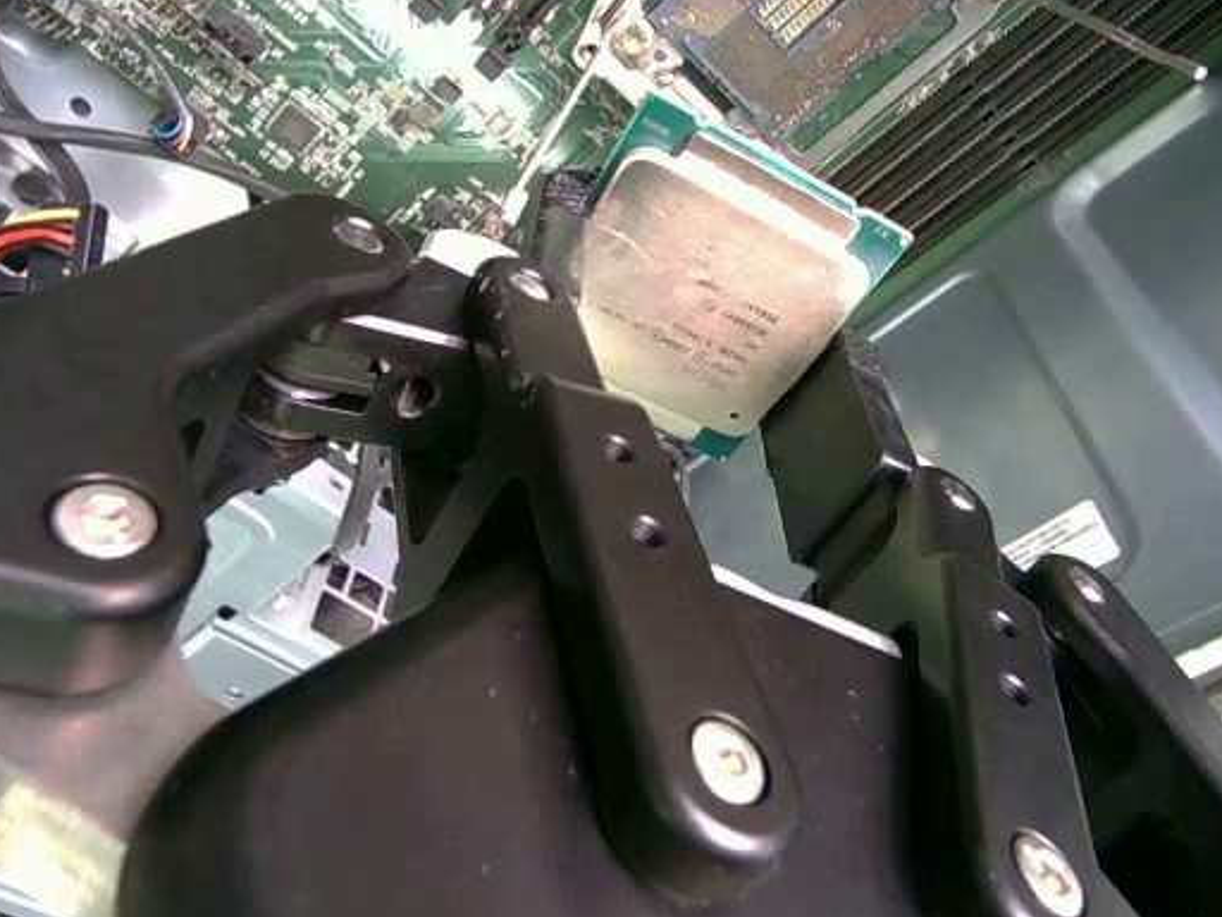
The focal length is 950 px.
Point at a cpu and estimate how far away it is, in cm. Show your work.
Pixel: (719, 292)
Opposite edges: (587, 210), (822, 352)
Apparent size = sqrt((822 - 587)^2 + (352 - 210)^2) = 275 px
True size: about 4.3 cm
Depth = focal length * true size / apparent size = 950 * 4.3 / 275 = 14.9 cm
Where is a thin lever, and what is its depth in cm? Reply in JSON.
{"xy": [1101, 27], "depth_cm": 20.8}
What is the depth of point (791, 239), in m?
0.140
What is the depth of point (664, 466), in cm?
9.3
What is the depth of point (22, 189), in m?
0.254
